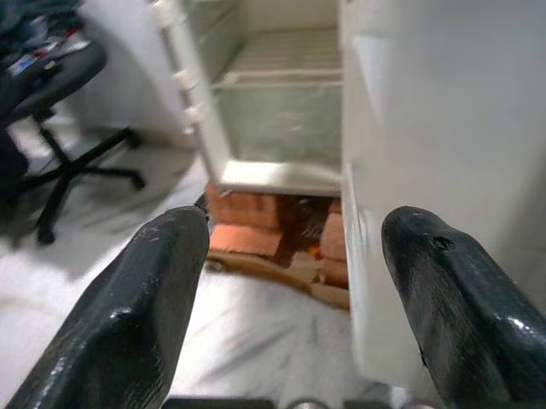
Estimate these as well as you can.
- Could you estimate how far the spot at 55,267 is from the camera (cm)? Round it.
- 105 centimeters
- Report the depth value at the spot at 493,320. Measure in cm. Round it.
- 6 centimeters
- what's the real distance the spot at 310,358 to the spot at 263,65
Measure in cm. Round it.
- 67 centimeters
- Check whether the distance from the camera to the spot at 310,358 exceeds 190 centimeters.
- Nope
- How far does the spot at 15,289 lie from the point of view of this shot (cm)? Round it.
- 101 centimeters
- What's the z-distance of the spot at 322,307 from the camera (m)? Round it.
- 0.85 meters
